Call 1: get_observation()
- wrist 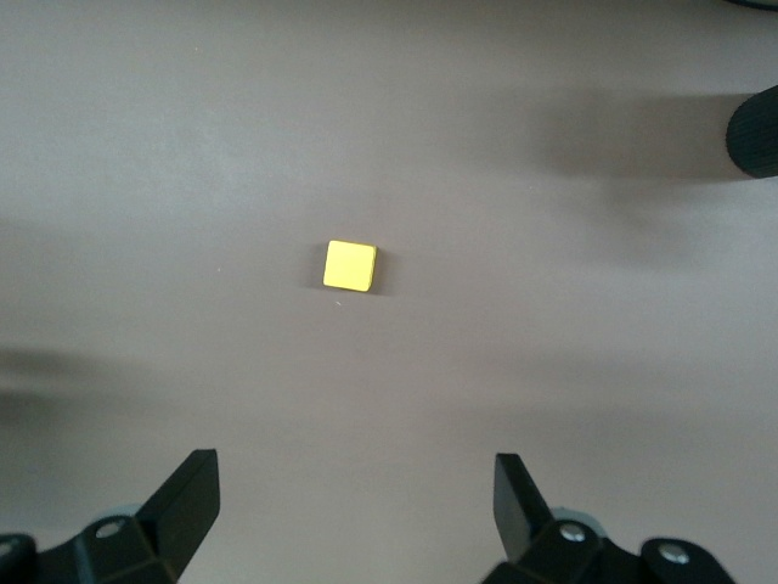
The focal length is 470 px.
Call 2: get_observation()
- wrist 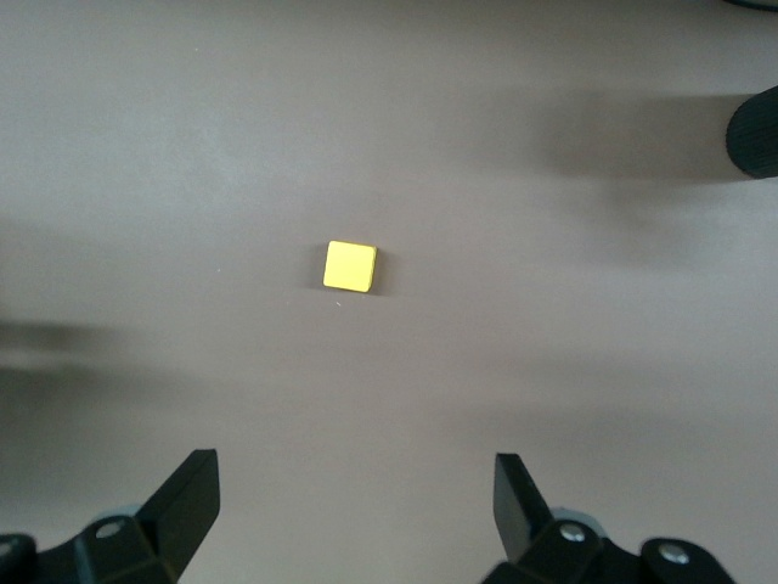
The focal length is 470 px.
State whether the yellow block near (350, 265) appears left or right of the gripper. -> left
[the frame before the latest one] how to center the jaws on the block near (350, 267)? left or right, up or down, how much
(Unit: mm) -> 31 millimetres left; 48 millimetres up
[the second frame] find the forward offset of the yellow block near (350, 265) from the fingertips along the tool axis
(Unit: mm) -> 359 millimetres
